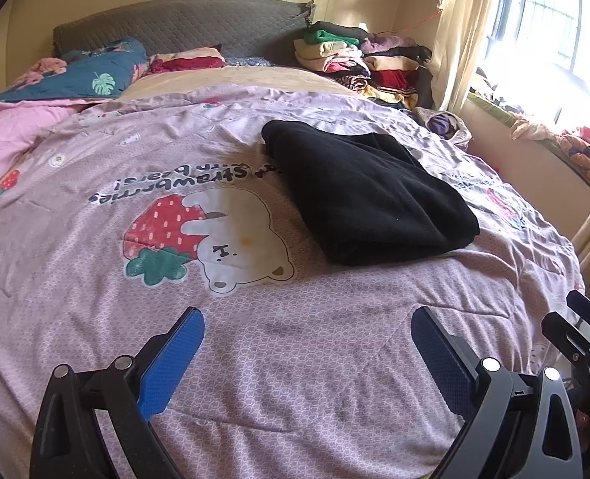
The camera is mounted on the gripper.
[request] Locate a lilac strawberry quilt with one point. It may not be in the frame, in which case answer "NOT_FOUND".
[reply] (307, 391)
